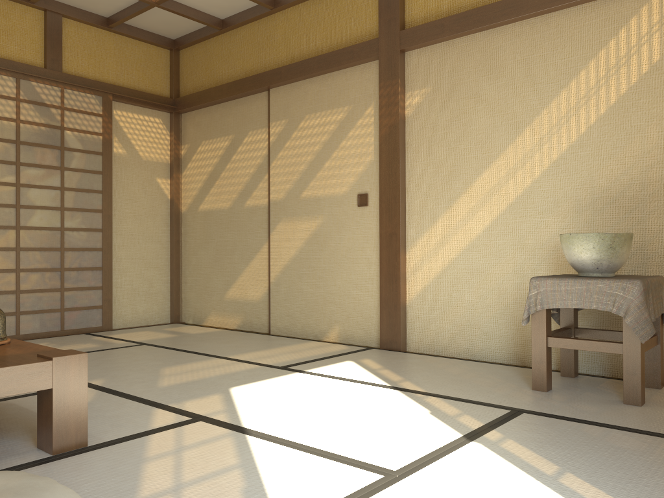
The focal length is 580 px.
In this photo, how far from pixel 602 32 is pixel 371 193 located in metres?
1.89

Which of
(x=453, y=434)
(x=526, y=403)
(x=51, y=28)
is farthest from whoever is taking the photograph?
(x=51, y=28)

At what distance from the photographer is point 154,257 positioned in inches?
235

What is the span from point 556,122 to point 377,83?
1463 mm

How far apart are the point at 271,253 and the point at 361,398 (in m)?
2.57

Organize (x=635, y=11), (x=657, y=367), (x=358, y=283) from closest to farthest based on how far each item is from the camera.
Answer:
(x=657, y=367)
(x=635, y=11)
(x=358, y=283)

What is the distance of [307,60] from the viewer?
191 inches

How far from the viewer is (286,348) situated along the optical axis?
436cm

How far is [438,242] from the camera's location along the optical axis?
13.5ft

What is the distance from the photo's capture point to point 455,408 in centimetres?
266

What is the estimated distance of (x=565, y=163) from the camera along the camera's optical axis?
3537 mm

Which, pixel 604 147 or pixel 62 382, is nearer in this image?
pixel 62 382

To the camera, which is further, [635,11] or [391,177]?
[391,177]

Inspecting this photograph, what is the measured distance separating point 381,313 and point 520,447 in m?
2.24

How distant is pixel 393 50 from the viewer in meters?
4.27

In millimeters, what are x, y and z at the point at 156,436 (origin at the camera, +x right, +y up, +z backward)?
(-690, -739, -2263)

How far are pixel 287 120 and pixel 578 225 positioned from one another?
2.67 metres

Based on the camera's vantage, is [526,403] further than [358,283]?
No

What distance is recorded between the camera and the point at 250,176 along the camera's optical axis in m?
5.44

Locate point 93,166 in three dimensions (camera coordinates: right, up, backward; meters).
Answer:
(-2.22, 0.76, -5.36)

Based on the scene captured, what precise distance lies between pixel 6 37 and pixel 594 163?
4.75m

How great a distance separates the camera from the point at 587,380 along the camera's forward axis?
322cm

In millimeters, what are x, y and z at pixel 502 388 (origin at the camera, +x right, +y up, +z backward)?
(908, -739, -3054)
